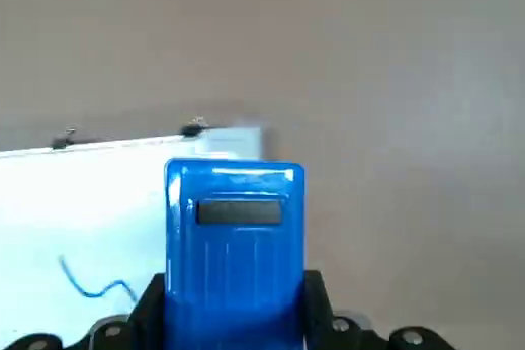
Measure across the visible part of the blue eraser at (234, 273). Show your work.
Actual size ≈ 4.8 cm
Edge pixels: (166, 273), (304, 275)
Apparent size = √((304 − 166)² + (275 − 273)²) = 138 px
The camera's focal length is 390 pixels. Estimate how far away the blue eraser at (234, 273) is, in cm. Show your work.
Distance = focal length × actual size / apparent size = 390 × 4.8 / 138 = 13.6 cm
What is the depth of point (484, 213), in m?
0.295
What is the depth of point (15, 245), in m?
0.335
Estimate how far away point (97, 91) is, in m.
0.345
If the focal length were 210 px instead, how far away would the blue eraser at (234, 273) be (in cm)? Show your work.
Distance = focal length × actual size / apparent size = 210 × 4.8 / 138 = 7.3 cm
